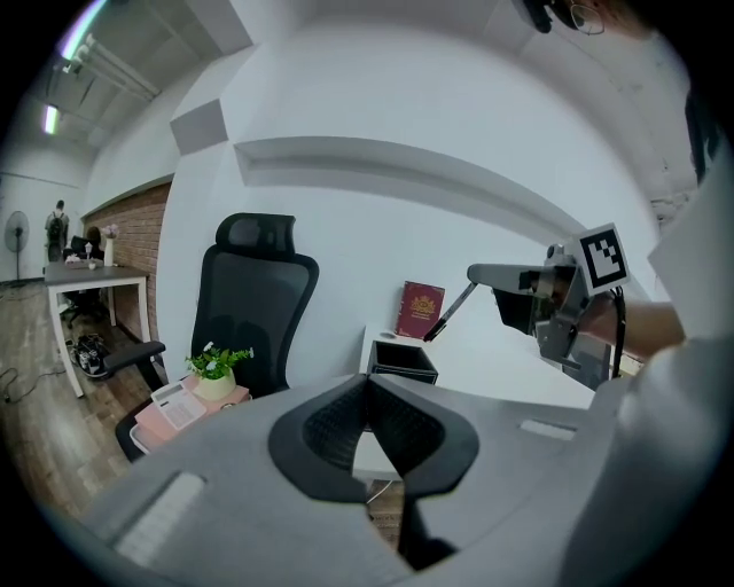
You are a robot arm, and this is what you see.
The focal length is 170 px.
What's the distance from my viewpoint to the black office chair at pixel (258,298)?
It's 56.4 cm away.

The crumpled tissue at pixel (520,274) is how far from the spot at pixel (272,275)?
This photo doesn't show any crumpled tissue.

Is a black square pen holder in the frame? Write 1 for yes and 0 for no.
1

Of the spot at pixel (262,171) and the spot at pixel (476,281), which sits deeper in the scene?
The spot at pixel (262,171).

